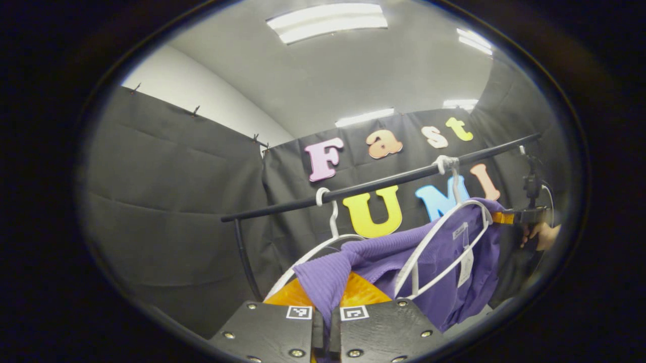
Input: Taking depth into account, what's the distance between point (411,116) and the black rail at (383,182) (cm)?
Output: Looks like 121.9 cm.
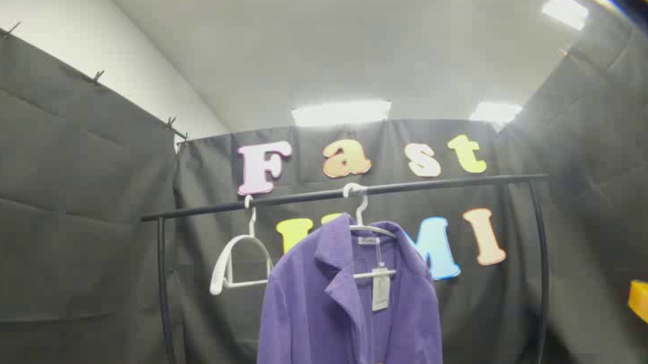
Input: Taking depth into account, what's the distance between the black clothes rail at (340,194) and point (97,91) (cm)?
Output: Looks like 127.6 cm.
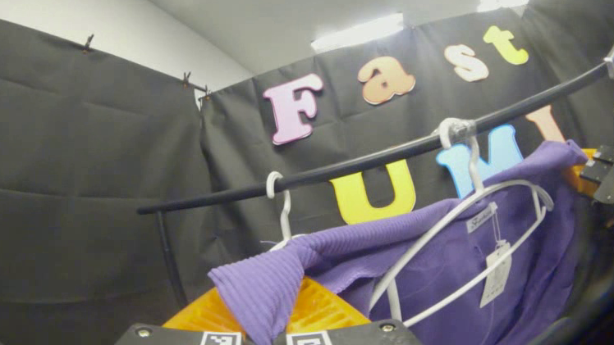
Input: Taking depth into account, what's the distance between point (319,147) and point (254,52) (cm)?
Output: Looks like 214.3 cm.
